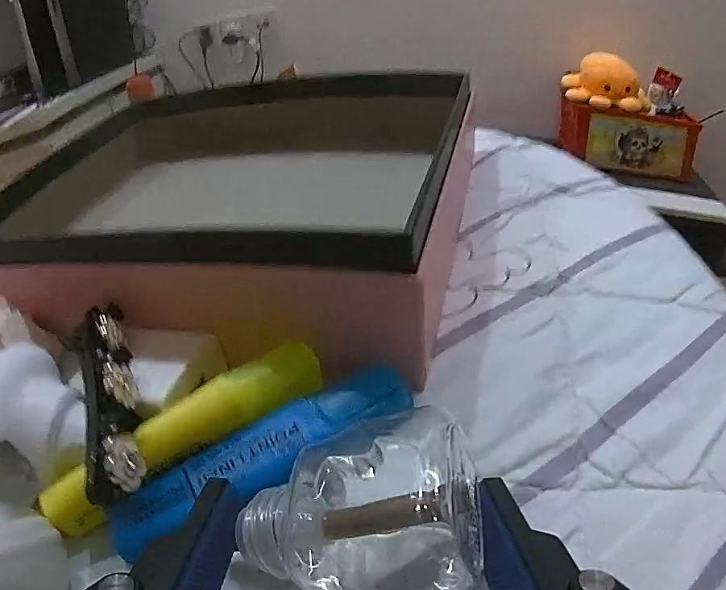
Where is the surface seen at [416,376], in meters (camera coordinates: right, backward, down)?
(0.018, -0.164, 0.027)

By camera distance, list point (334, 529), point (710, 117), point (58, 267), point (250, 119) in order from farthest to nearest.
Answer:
point (710, 117) → point (250, 119) → point (58, 267) → point (334, 529)

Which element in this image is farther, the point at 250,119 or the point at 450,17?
the point at 450,17

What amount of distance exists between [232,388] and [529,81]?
4.209ft

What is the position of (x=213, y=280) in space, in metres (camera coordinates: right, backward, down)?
(-0.050, -0.163, -0.006)

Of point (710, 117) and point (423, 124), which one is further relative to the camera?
point (710, 117)

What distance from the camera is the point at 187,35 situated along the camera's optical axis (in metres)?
1.23

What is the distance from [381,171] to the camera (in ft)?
1.04

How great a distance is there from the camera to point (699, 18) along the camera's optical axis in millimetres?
938

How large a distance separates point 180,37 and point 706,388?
1493mm

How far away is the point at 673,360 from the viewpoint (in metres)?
0.16

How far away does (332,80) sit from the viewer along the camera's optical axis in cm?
34.2

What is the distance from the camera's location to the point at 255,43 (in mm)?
1213

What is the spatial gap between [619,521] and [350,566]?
3.10 inches

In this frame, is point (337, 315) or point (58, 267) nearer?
point (337, 315)

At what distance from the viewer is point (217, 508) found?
9.7 centimetres

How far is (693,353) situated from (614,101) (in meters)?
1.02

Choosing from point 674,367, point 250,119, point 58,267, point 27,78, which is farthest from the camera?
point 27,78

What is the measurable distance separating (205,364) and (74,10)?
126.6cm

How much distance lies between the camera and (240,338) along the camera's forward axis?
17.5 centimetres

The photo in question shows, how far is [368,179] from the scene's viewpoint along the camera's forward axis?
1.005 ft

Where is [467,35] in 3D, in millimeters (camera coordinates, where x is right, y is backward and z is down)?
(267, -1141, -675)

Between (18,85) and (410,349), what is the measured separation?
5.724ft
